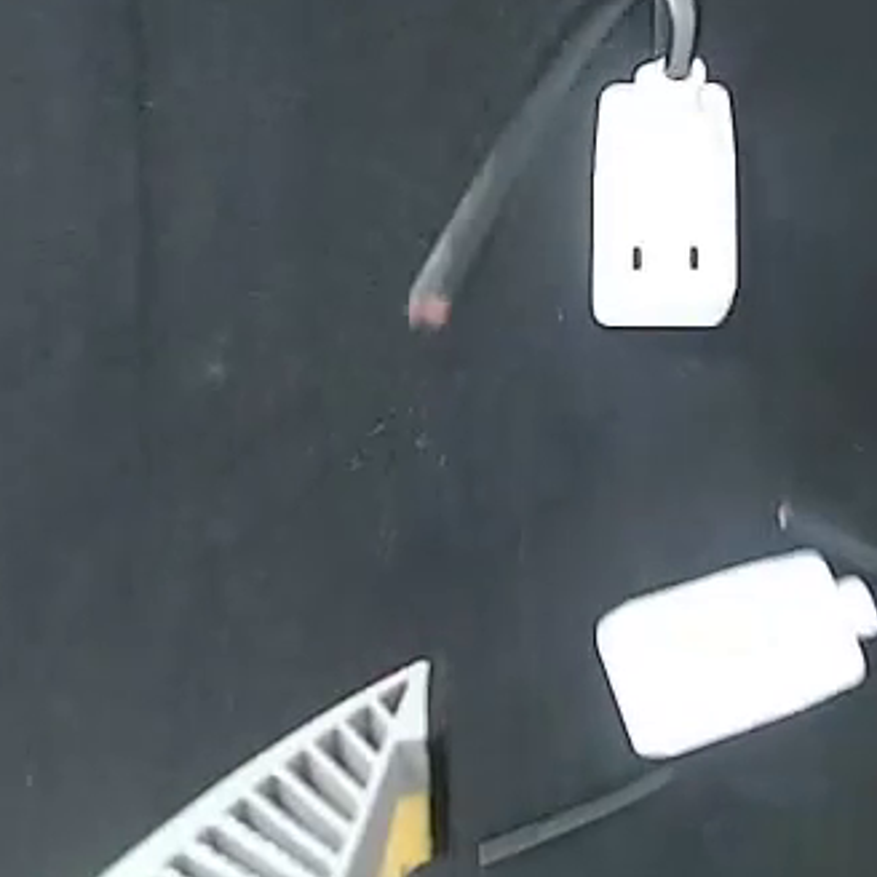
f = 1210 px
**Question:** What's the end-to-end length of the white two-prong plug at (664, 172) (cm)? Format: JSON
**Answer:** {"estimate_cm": 5.1}

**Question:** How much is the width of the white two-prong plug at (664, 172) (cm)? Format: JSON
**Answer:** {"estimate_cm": 2.8}

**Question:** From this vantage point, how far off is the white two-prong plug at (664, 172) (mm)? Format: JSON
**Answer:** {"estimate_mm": 241}

